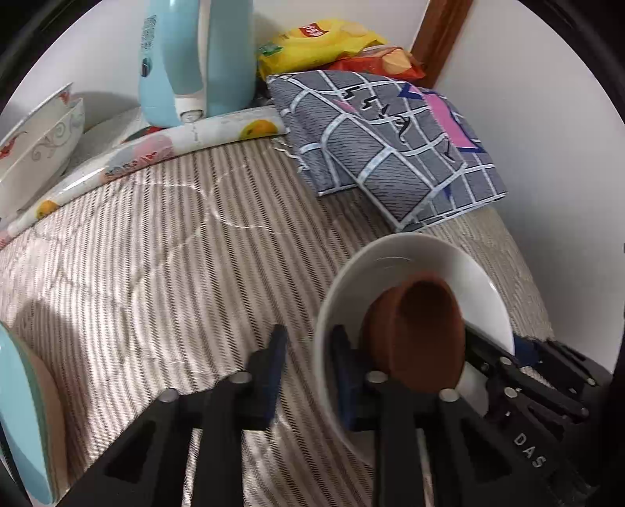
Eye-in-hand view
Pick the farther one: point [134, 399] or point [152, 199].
point [152, 199]
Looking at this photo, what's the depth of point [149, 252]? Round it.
15cm
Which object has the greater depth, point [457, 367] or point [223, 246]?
point [223, 246]
